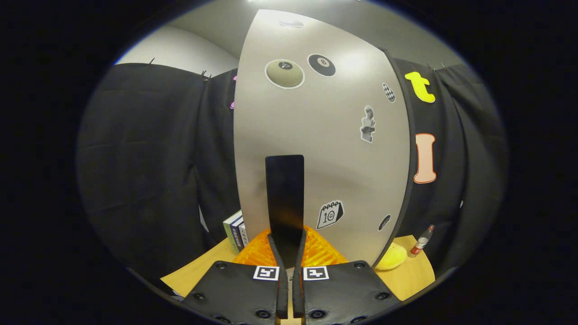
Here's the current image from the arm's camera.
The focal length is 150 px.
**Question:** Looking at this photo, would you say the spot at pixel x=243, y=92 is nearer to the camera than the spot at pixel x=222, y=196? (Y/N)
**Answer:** Y.

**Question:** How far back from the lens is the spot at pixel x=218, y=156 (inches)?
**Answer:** 28.7 inches.

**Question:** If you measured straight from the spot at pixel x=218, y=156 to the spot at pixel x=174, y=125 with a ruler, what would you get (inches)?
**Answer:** 13.6 inches.

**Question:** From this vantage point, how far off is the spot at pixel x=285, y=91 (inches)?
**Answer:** 4.9 inches.

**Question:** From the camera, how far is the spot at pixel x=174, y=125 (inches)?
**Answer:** 23.0 inches.

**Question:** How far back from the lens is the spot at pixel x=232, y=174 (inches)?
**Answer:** 29.3 inches.

